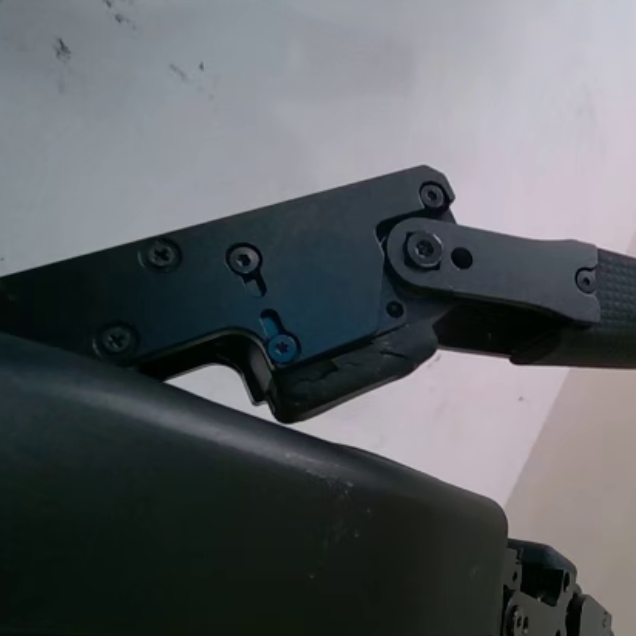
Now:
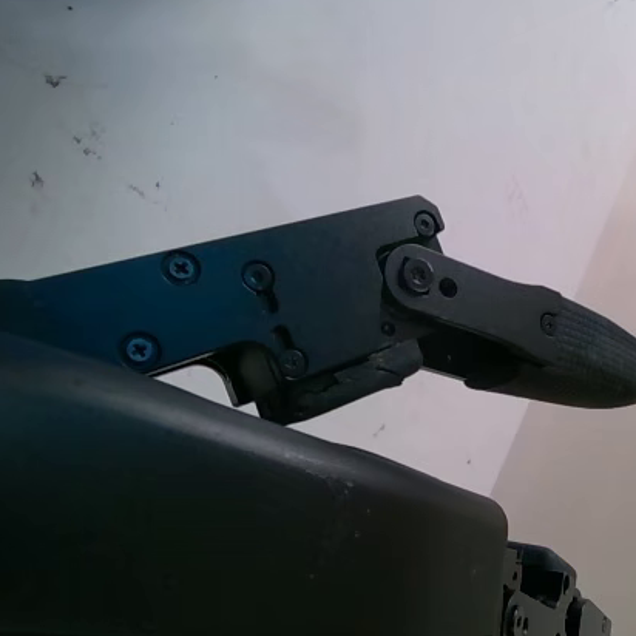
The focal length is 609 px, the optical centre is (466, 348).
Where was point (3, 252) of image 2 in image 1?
[26, 137]
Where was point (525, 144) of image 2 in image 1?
[601, 49]
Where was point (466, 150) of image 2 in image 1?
[539, 51]
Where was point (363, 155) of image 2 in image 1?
[429, 48]
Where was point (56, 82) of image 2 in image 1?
out of view
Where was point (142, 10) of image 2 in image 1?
out of view
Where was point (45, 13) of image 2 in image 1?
out of view
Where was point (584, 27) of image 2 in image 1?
out of view
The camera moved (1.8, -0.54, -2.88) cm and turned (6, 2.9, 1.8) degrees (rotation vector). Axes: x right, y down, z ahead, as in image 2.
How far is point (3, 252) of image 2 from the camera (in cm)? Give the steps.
Same point in image 1: (26, 137)
Lens distortion: too large to triangulate
Depth: about 18.2 cm
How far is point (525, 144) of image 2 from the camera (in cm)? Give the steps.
Same point in image 1: (601, 49)
Lens distortion: small
With the camera's turn undone = (601, 49) rotated by (-6, -2.9, -1.8) degrees = (556, 124)
Parallax in x = 556 - 525 = 31 px
Pixels from centre = 556 - 466 = 90 px
Depth = (focal length * move right - pixels from centre * move ahead) / parallax = (609 * 1.8 - 90 * (-2.88)) / 31 = (1096.2 - (-259.2)) / 31 = 1355.4 / 31 = 43.7 cm
